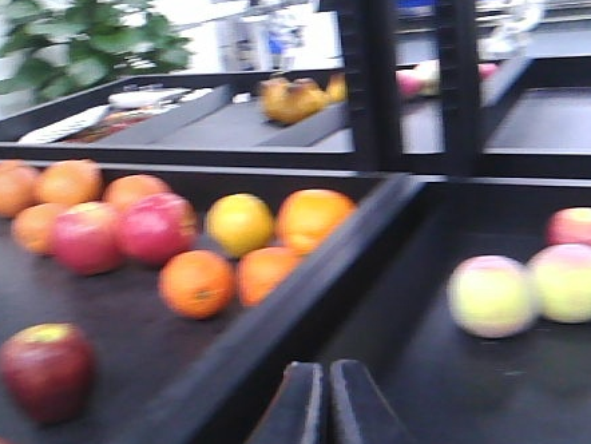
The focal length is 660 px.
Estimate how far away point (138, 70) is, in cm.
283.7
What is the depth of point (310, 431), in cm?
9.2
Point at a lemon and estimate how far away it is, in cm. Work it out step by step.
Position in the image: (238, 221)
Endpoints: (217, 244), (263, 202)
Apparent span = √((263 - 217)² + (244 - 202)²) = 62 px
Actual span ≈ 7.9 cm
Depth = focal length × actual span / apparent span = 660 × 7.9 / 62 = 84.1 cm
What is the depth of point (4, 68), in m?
2.939
